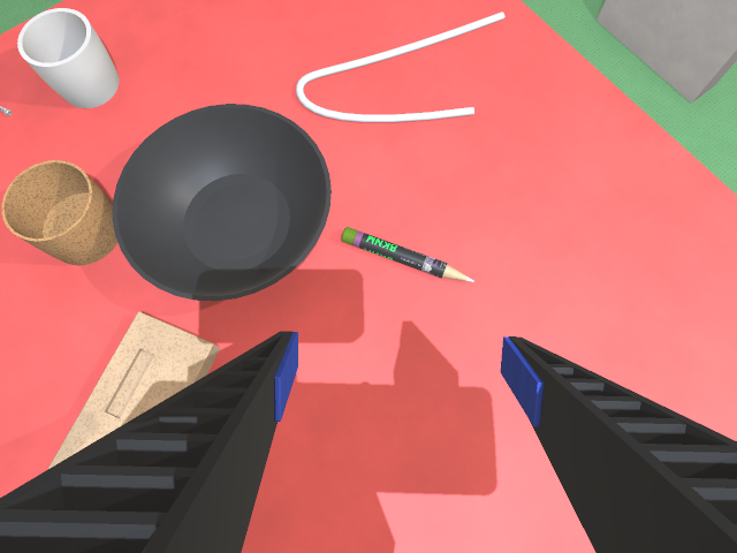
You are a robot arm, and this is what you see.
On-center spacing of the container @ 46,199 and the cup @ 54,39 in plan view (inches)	5 in
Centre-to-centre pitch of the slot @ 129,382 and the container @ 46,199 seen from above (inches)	5 in
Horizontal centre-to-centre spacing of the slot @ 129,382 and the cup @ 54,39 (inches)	9 in
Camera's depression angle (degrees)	71°
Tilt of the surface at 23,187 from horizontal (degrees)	89°
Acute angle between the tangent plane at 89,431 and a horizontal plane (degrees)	0°
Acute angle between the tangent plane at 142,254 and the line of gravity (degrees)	28°
